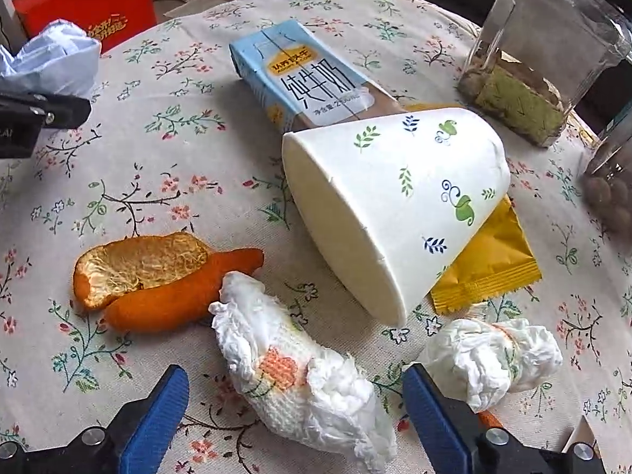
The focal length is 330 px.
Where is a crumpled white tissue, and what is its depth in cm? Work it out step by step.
Position in the image: (303, 386)
Edge pixels: (263, 423), (326, 347)
Size in pixels = sqrt((326 - 263)**2 + (423 - 347)**2) = 99 px
True size ~ 3.5 cm
Depth = focal length * true size / size in pixels = 330 * 3.5 / 99 = 11.7 cm
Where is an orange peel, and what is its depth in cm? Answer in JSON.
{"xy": [158, 283], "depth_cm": 13.9}
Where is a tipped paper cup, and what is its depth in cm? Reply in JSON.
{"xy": [395, 203], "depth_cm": 10.0}
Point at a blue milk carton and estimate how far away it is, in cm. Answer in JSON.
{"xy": [303, 79], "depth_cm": 15.0}
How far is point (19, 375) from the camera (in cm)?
12.2
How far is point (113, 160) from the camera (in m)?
0.17
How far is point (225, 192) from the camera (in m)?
0.16
